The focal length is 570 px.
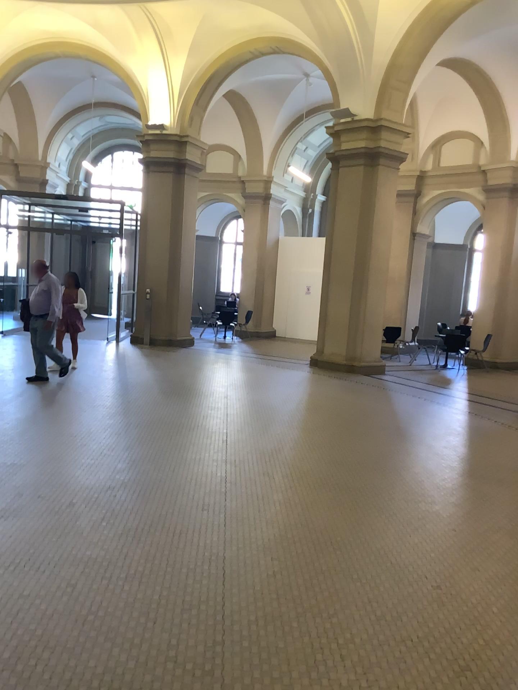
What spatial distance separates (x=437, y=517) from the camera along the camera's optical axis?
4.08 m

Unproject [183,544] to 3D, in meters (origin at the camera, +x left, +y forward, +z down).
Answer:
(0.44, 3.42, 1.23)

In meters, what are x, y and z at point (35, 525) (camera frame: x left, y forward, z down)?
(1.37, 3.53, 1.16)

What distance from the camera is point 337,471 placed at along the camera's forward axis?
192 inches

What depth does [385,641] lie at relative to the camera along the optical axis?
2.61 meters

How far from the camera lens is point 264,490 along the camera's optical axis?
436cm

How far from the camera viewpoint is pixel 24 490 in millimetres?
4055

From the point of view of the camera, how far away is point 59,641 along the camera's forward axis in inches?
96.7

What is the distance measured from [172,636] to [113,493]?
173 centimetres

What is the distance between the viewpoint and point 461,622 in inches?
111

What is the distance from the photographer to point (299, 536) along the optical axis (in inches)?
142

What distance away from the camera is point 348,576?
3.15 meters

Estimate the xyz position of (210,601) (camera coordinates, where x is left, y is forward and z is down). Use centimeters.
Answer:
(24, 284, 130)

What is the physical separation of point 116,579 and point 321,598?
3.48 ft
